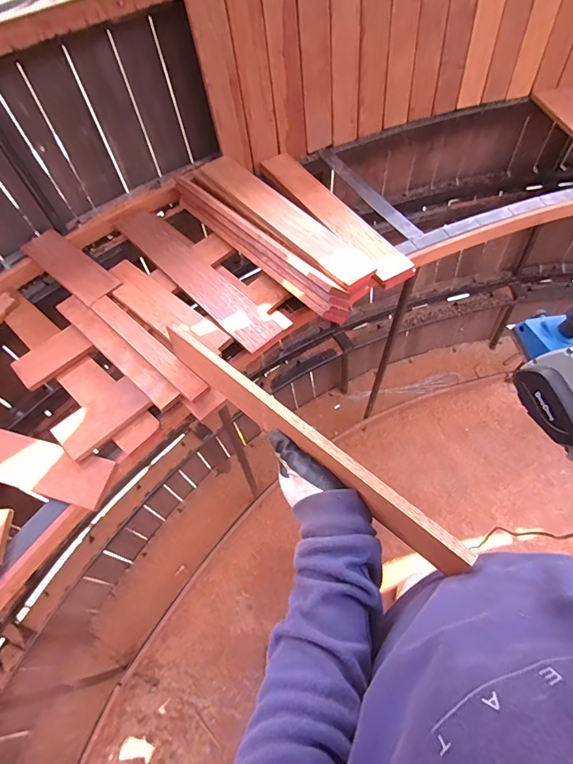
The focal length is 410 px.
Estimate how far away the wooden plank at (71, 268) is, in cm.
68.3
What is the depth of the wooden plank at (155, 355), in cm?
58.6
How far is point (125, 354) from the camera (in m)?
0.588
